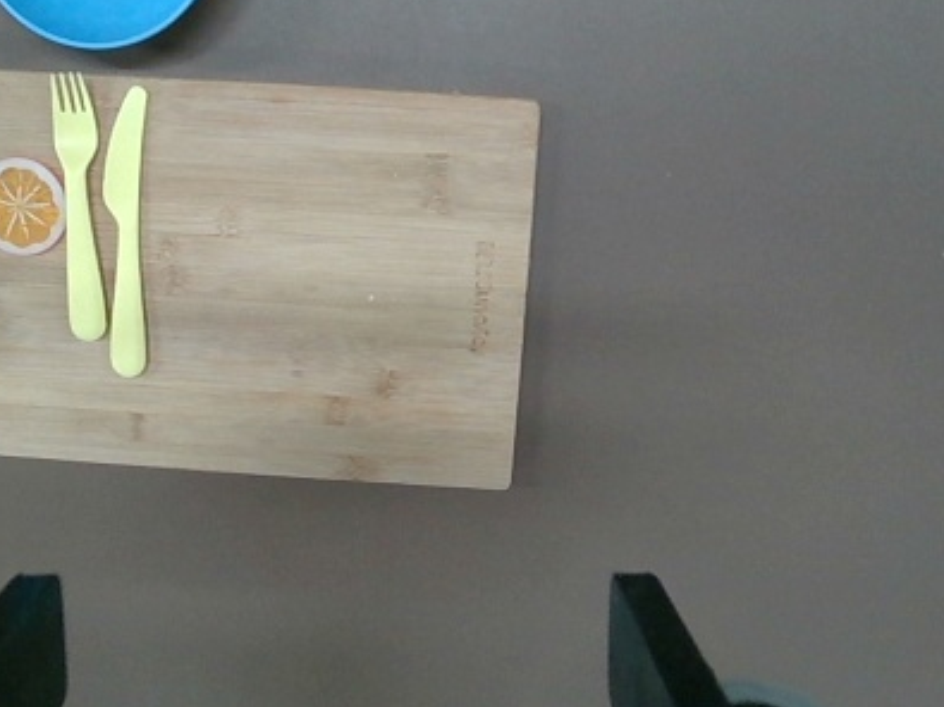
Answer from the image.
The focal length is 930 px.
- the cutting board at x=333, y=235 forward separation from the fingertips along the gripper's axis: 38.7 centimeters
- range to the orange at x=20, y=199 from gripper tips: 44.6 centimeters
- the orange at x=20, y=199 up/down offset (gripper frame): up by 5.5 centimeters
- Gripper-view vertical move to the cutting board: up
